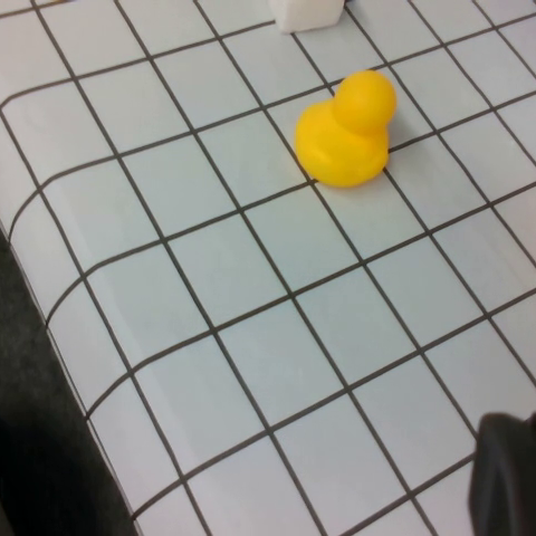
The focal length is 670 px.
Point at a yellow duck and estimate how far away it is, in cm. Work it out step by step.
Pixel: (341, 133)
Opposite edges: (334, 186), (353, 74)
Span in pixels = √((353 - 334)² + (186 - 74)²) = 114 px
Physical span ≈ 6.4 cm
Distance = focal length · physical span / span in pixels = 670 · 6.4 / 114 = 37.6 cm
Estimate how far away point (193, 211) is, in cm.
37.9
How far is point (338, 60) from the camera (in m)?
0.448
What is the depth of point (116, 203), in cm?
37.1
